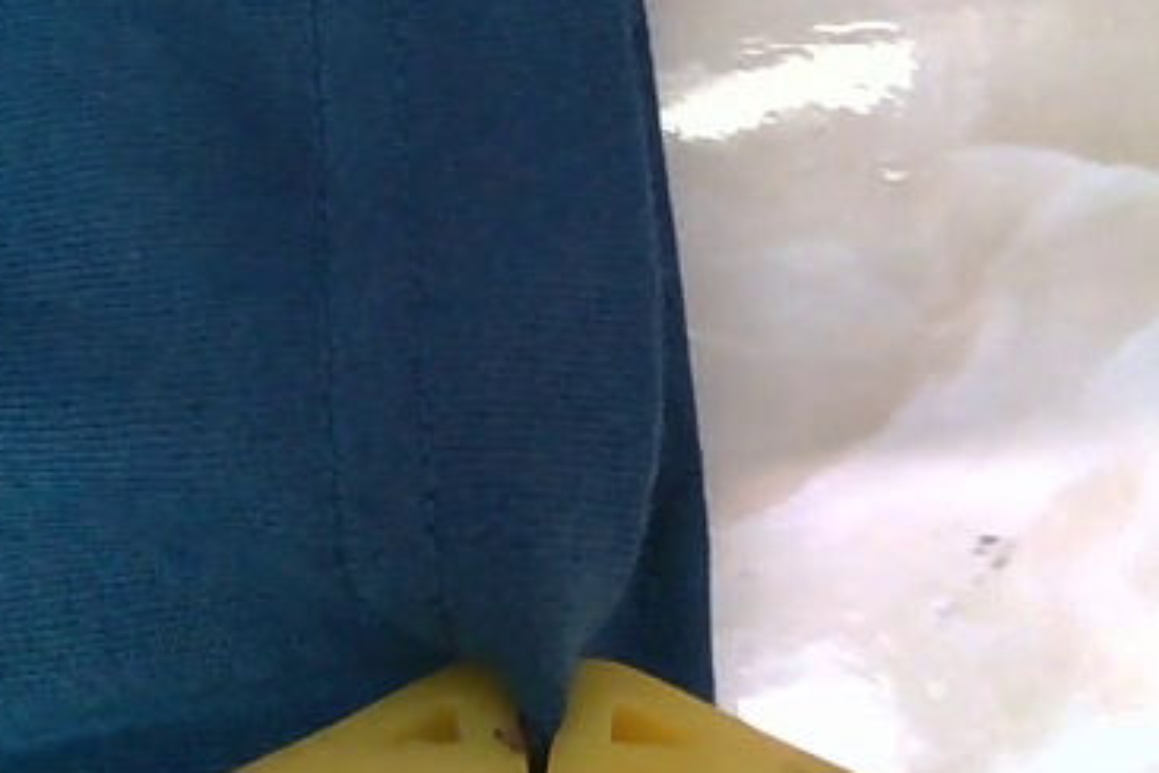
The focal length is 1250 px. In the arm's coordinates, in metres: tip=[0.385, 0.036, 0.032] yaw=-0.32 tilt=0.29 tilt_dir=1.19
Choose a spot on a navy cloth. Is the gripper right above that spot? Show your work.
Navy cloth: at (102, 308)
Spot straight below the gripper: (540, 671)
Error right in the image ≈ -0.037 m
Error up in the image ≈ 0.029 m
Image right, in the arm's axes = (cos(yaw), sin(yaw)) = (cos(-0.32), sin(-0.32)) = (0.949, -0.315)
Image up, in the arm's axes = (-sin(yaw), cos(yaw)) = (0.315, 0.949)
Move = error right × image right + error up × image up = -0.037 × (0.949, -0.315) + 0.029 × (0.315, 0.949) = (-0.026, 0.039) m
Target = tip + move = (0.385, 0.036) + (-0.026, 0.039) = (0.359, 0.075) m
Length of the move = √((-0.026)² + 0.039²) = 0.047 m
Lined up (within 0.02 m)? 0.047 ≥ 0.02, so no
